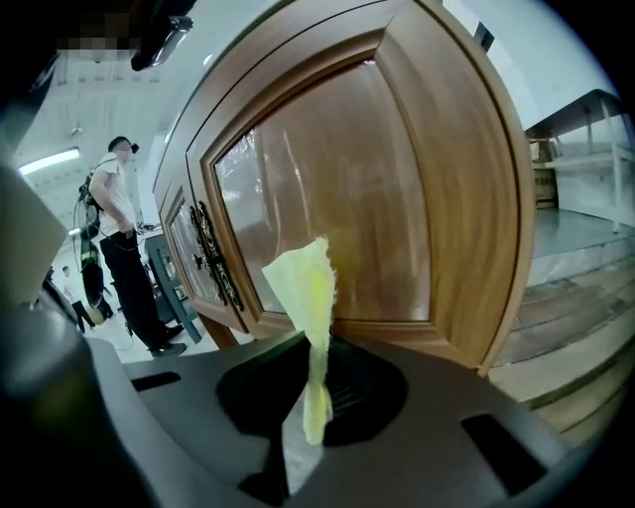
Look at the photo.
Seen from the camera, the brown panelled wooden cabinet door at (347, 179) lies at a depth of 8.1 cm.
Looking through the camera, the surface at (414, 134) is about 5.5 cm away.
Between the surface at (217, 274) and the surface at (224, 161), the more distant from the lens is the surface at (217, 274).
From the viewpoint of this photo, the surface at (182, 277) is 30.2 cm away.
